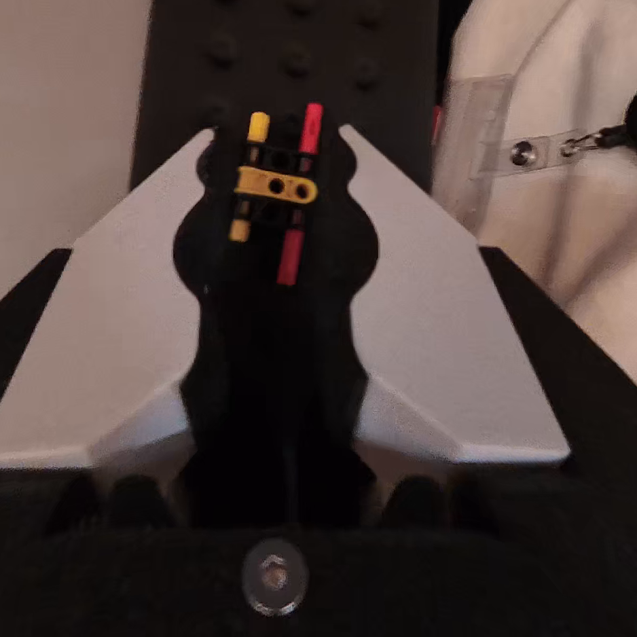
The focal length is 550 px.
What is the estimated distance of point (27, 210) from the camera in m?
0.166

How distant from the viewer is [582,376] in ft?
0.260

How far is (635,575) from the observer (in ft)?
0.206

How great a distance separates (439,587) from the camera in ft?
0.186

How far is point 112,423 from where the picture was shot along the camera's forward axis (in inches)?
2.75

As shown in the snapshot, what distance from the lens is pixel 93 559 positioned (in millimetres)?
56

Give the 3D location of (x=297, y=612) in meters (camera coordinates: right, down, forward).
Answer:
(-0.002, 0.024, 0.055)

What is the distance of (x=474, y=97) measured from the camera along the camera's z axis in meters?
0.216

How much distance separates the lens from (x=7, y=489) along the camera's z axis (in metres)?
0.064

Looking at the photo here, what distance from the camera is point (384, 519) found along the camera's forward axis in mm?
64
